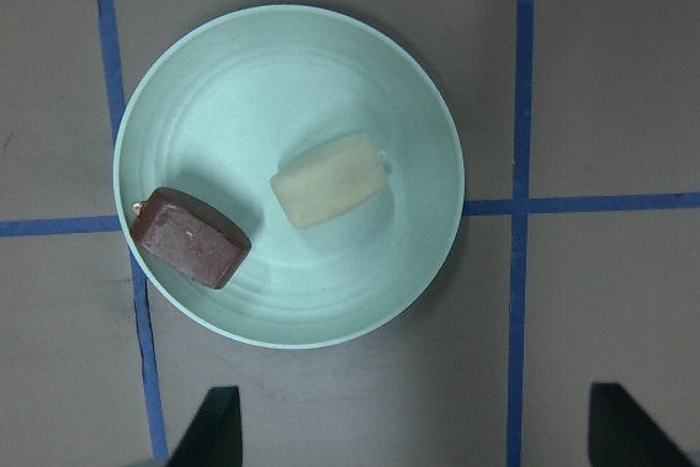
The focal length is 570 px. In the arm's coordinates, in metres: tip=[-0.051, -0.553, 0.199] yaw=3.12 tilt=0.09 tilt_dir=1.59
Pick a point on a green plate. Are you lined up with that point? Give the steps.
Green plate: at (266, 83)
Spot straight below the gripper: (385, 222)
Offset right in the picture ≈ -0.070 m
Offset up in the picture ≈ 0.087 m
Picture right, in the arm's axes = (cos(yaw), sin(yaw)) = (cos(3.12), sin(3.12)) = (-1.000, 0.022)
Picture up, in the arm's axes = (-sin(yaw), cos(yaw)) = (-0.022, -1.000)
Move = offset right · picture right + offset up · picture up = -0.070 · (-1.000, 0.022) + 0.087 · (-0.022, -1.000) = (0.068, -0.089) m
New position = tip + move = (-0.051, -0.553) + (0.068, -0.089) = (0.017, -0.642) m
Distance to move = √(0.068² + (-0.089)²) = 0.112 m
Lined up (within 0.02 m)? 0.112 ≥ 0.02, so no
